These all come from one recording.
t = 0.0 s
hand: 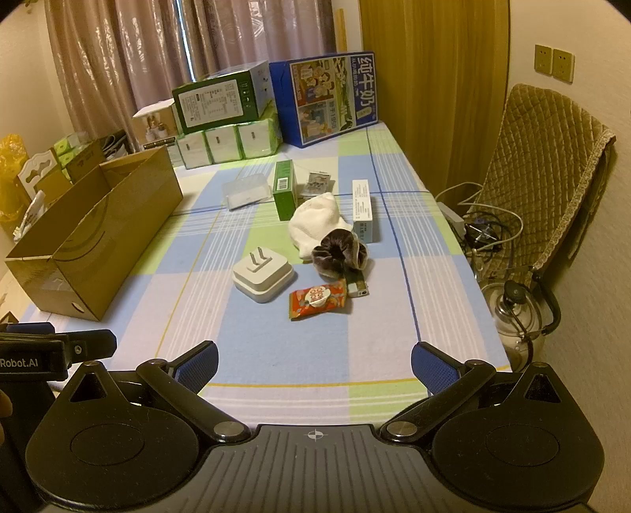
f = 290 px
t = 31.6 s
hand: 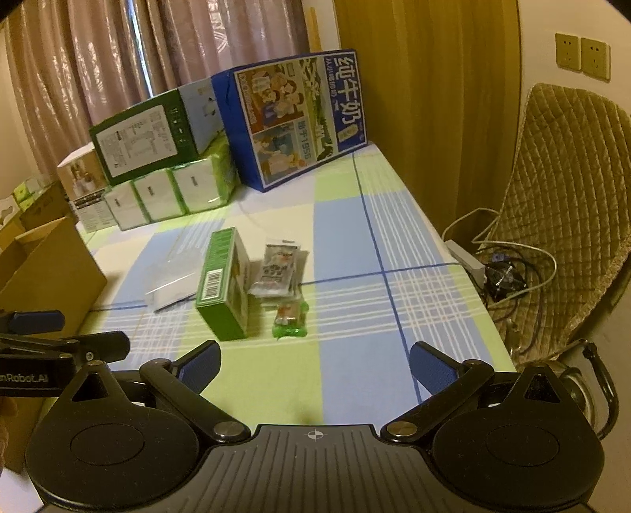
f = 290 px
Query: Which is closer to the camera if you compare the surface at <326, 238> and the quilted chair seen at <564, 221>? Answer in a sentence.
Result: When the surface at <326, 238> and the quilted chair seen at <564, 221> are compared by distance to the camera, the closer is the surface at <326, 238>.
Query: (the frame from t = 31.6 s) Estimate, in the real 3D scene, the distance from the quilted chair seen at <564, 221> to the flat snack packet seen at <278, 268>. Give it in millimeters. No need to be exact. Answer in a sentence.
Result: The segment joining the quilted chair seen at <564, 221> and the flat snack packet seen at <278, 268> has a length of 623 mm.
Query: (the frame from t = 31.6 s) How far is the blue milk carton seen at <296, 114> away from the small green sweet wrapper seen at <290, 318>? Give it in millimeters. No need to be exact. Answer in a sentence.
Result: Taking depth into account, the blue milk carton seen at <296, 114> and the small green sweet wrapper seen at <290, 318> are 382 mm apart.
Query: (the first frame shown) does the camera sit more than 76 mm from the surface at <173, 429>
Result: no
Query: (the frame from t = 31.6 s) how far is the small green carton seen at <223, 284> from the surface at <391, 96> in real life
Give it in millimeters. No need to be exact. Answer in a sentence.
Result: Taking depth into account, the surface at <391, 96> and the small green carton seen at <223, 284> are 595 mm apart.
